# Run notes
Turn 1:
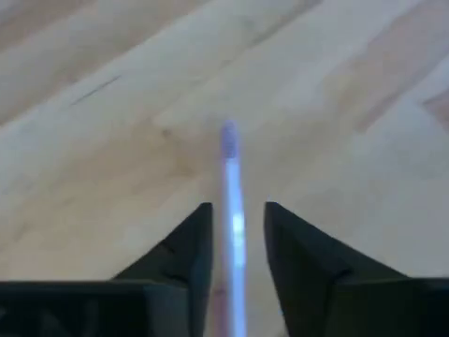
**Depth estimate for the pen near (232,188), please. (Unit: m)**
0.168 m

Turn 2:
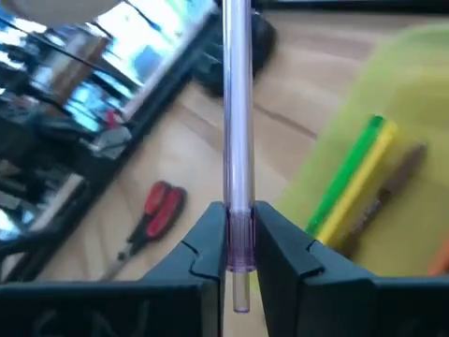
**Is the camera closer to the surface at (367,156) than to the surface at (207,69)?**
Yes

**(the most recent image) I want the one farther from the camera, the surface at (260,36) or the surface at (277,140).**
The surface at (260,36)

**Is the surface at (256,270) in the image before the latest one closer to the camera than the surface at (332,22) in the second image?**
Yes

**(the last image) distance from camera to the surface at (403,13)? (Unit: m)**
0.281 m

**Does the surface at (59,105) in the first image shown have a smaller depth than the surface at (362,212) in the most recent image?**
Yes

